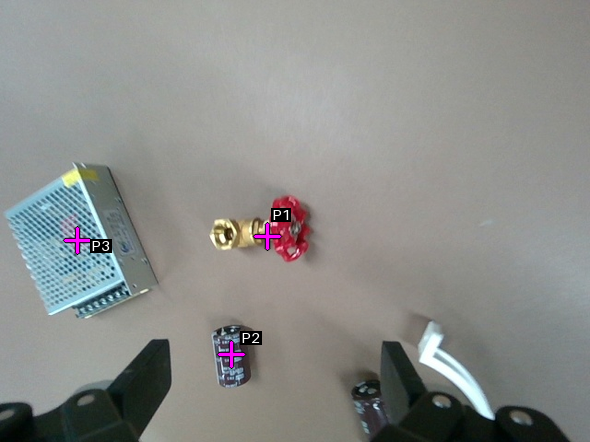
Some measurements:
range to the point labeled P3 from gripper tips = 25.3 centimetres
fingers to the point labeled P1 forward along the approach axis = 12.4 centimetres
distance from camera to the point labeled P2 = 30.9 centimetres
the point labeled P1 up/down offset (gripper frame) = 4.3 centimetres up
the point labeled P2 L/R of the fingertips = Left
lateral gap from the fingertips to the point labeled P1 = 1.4 centimetres left
